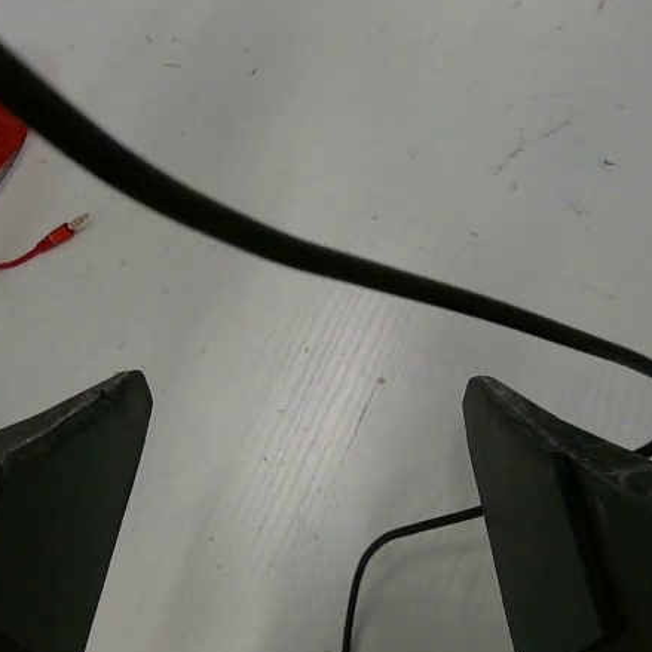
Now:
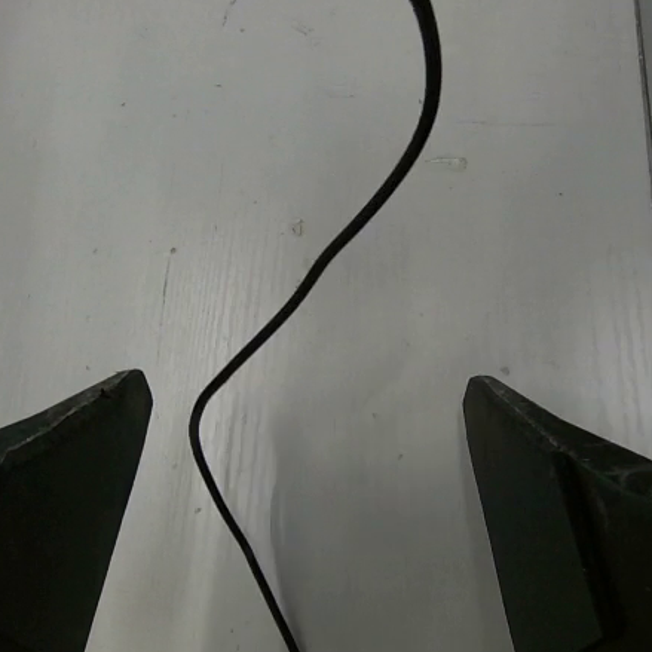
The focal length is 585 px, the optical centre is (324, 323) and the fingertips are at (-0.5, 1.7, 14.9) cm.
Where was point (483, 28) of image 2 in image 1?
out of view
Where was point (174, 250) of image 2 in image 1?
[382, 381]
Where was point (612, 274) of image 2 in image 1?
out of view
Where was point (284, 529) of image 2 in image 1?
out of view
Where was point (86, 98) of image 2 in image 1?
[341, 198]
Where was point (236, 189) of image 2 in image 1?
[462, 346]
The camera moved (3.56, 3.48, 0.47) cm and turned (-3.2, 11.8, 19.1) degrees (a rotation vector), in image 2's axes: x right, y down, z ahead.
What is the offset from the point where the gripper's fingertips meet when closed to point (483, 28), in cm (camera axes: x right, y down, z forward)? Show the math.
Same point in image 1: out of view, so can't triangulate
Depth ≈ 19.2 cm
Right of the camera = (x − centre x) × depth ÷ focal length = (483 − 324) × 19.2 ÷ 585 = 5.2 cm
Down from the camera = (y − centre y) × depth ÷ focal length = (28 − 323) × 19.2 ÷ 585 = -9.7 cm
Offset = (right, down, depth) − fingertips = (5.2, -9.7, 19.2) − (-0.5, 1.7, 14.9) = (5.7, -11.4, 4.3) cm
Would closing now pinch that exact spot? no
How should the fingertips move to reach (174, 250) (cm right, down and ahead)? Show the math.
Same point in image 1: (382, 381)
Lens distortion: small
Corrected for the turn = (382, 381) rotated by (3.2, -11.8, -19.1) degrees = (274, 346)
Parallax in x = 274 − 174 = 100 px
Pixels from centre = 274 − 324 = -50 px
Depth = (focal length × move right − pixels from centre × move ahead) ÷ parallax = (585 × 3.56 − (-50) × 0.47) ÷ 100 = (2082.6 − (-23.5)) ÷ 100 = 2106.1 ÷ 100 = 21.1 cm
Right of the camera = (x − centre x) × depth ÷ focal length = (174 − 324) × 21.1 ÷ 585 = -5.4 cm
Down from the camera = (y − centre y) × depth ÷ focal length = (250 − 323) × 21.1 ÷ 585 = -2.6 cm
Offset = (right, down, depth) − fingertips = (-5.4, -2.6, 21.1) − (-0.5, 1.7, 14.9) = (-4.9, -4.3, 6.2) cm
Would closing now pinch that exact spot? no
